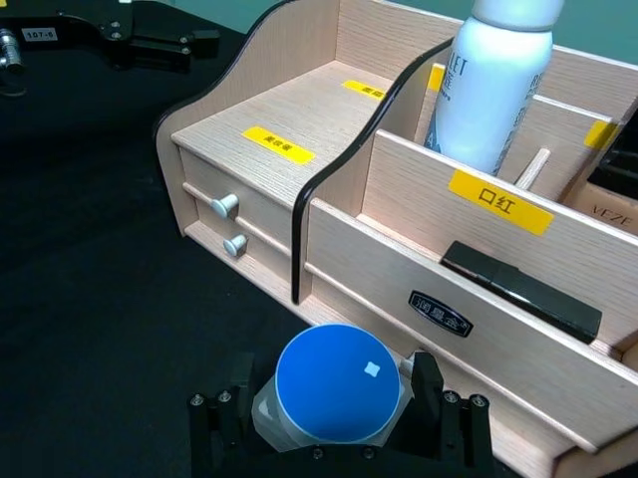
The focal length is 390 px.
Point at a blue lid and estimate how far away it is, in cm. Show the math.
Position in the image: (337, 385)
Endpoints: (275, 383), (399, 383)
Apparent size = 399 - 275 = 124 px
Real size: about 5.2 cm
Distance from the camera = focal length * real size / apparent size = 390 * 5.2 / 124 = 16.4 cm
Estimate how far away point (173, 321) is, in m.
0.244
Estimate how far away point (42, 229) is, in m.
0.295
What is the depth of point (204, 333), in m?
0.240
